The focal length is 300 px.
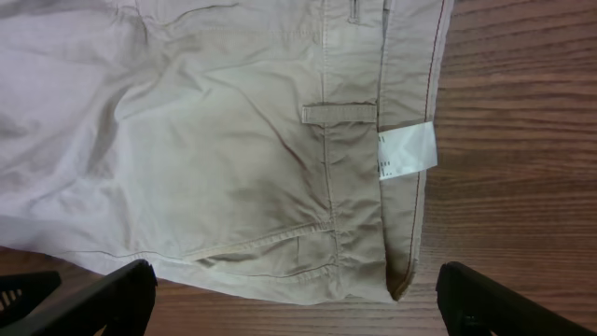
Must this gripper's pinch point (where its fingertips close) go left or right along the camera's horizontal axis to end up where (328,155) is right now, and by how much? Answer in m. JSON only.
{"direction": "right", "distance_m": 0.027}

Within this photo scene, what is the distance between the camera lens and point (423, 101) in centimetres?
22.0

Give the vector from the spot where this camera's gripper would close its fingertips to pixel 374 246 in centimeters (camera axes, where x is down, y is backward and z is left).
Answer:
(2.9, -14.6, -6.3)

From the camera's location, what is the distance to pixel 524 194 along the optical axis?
221 millimetres

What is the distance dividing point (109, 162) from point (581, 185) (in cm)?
39.8

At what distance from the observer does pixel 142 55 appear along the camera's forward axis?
26.0cm

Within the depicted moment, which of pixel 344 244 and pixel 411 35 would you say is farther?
pixel 344 244

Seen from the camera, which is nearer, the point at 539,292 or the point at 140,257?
the point at 539,292

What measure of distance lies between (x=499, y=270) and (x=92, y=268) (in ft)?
1.344

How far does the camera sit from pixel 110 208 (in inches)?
12.36

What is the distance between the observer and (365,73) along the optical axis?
0.732 ft

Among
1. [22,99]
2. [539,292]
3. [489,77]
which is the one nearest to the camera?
[489,77]

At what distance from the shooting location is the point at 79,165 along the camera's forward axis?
31.0cm

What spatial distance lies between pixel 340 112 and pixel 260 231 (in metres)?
0.125

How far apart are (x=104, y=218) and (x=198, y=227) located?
11.3 centimetres

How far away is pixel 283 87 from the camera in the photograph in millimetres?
240

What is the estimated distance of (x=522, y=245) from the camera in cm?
23.2

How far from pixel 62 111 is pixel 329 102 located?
26.5 centimetres

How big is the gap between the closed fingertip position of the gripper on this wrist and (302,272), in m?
0.178

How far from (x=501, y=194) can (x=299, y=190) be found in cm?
15.5

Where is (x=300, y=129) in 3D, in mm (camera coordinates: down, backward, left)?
(-30, -247, -4)

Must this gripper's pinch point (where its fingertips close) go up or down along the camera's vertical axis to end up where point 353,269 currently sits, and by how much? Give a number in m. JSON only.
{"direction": "down", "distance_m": 0.049}

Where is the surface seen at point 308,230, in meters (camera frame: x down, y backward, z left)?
(0.054, -0.257, -0.011)

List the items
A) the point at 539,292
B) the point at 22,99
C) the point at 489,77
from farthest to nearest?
the point at 22,99, the point at 539,292, the point at 489,77

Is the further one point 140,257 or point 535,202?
point 140,257

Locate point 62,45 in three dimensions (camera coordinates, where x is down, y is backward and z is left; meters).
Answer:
(-0.112, -0.275, 0.214)

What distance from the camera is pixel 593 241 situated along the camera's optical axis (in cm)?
21.9
